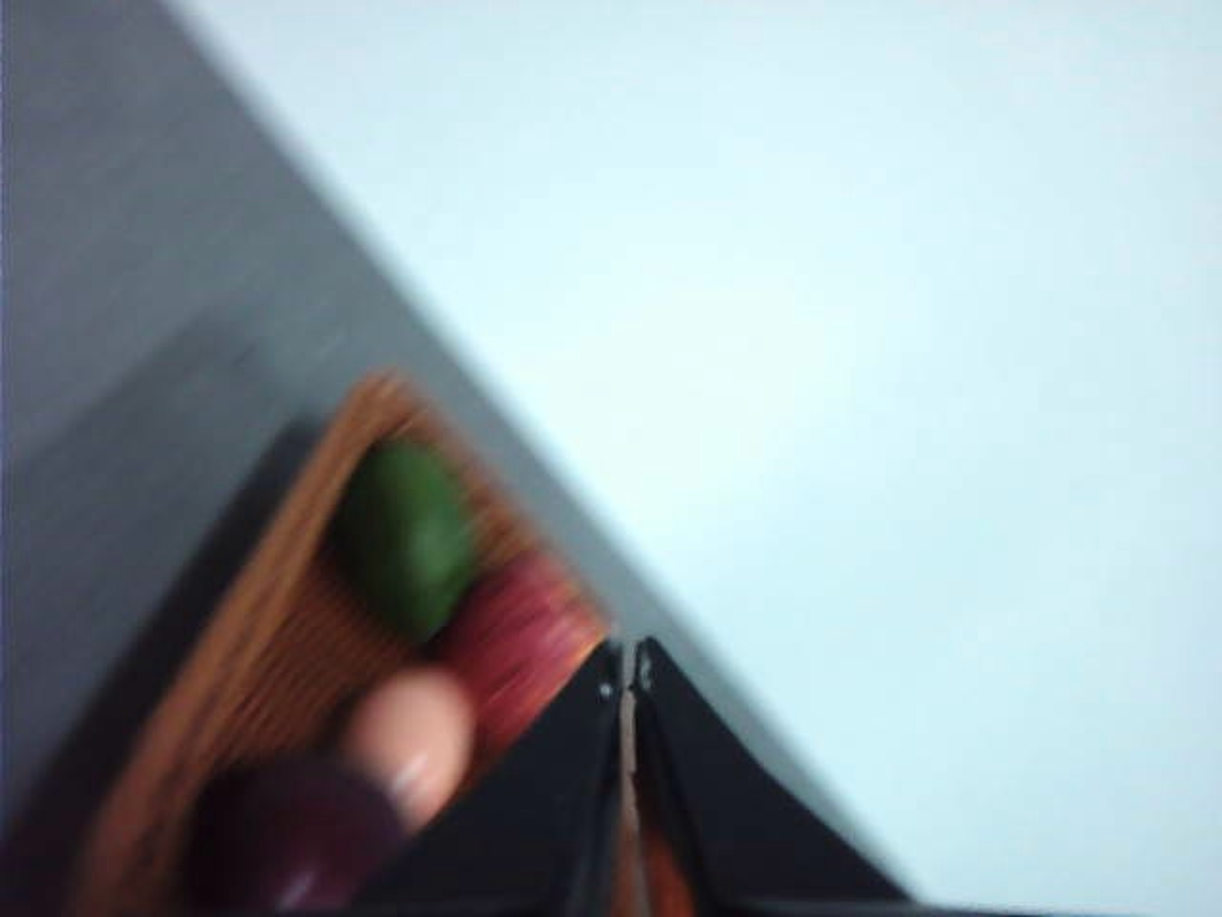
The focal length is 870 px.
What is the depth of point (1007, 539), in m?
0.863
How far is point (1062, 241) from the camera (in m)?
0.733
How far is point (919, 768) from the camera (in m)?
0.986
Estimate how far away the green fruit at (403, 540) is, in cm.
35.8
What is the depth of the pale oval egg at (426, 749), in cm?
29.7
